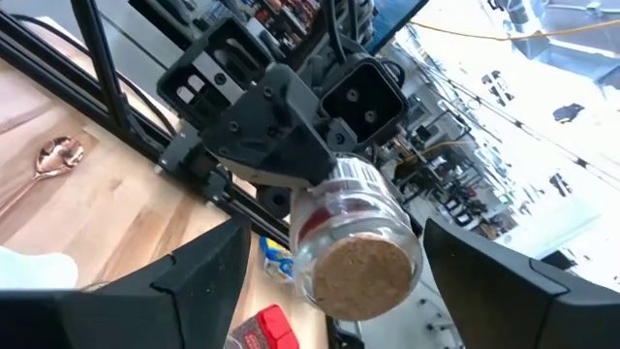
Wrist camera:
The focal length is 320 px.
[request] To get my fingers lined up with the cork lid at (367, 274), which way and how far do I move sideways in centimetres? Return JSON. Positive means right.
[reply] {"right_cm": 0.6}
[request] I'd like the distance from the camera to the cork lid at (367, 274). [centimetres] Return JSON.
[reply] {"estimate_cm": 9.1}
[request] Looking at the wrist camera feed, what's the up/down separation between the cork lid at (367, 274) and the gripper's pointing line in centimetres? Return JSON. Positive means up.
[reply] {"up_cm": -0.3}
